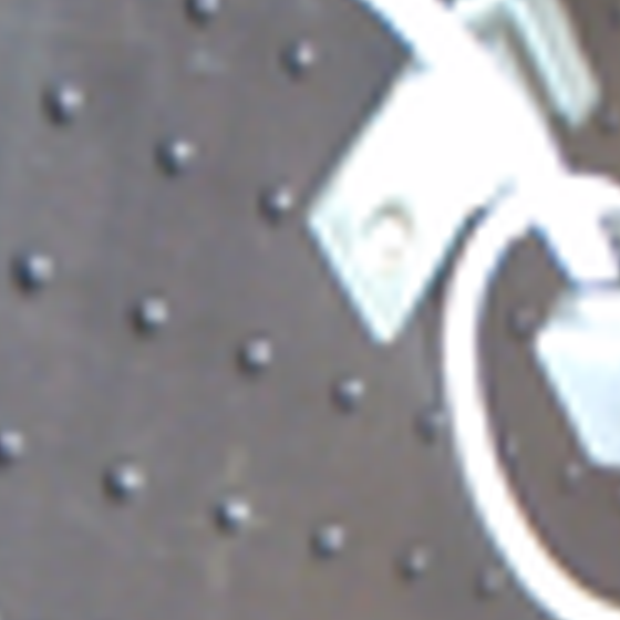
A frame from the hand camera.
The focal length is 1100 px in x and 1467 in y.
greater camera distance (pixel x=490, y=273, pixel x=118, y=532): pixel x=490, y=273
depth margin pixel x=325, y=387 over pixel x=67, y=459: 0.03m
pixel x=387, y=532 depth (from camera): 0.24m
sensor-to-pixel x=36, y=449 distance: 0.20m
